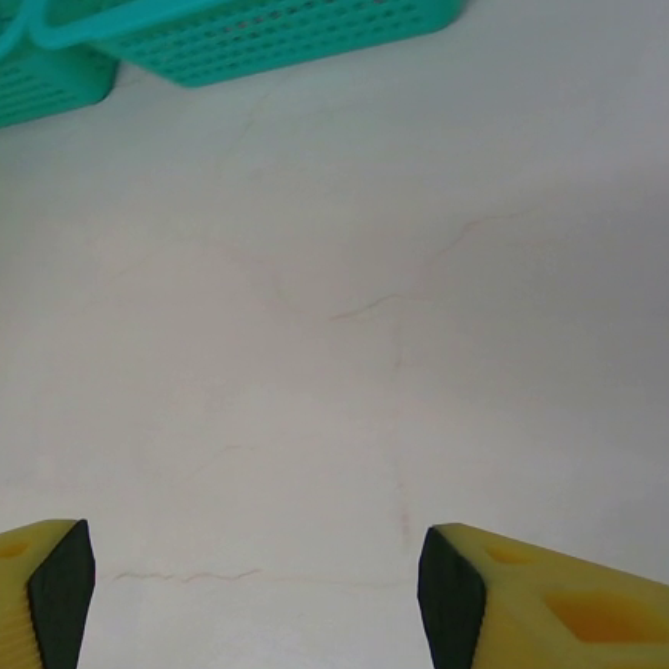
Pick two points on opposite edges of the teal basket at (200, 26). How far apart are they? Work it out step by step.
True size ~ 23.4 cm
Edge pixels: (33, 26), (445, 26)
Apparent size = 445 - 33 = 412 px
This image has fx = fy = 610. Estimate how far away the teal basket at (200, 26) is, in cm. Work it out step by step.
Depth = focal length * true size / apparent size = 610 * 23.4 / 412 = 34.6 cm
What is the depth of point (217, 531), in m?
0.320
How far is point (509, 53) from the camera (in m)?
0.305
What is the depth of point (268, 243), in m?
0.353
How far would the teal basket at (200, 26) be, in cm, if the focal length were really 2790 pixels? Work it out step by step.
Depth = focal length * true size / apparent size = 2790 * 23.4 / 412 = 158.5 cm
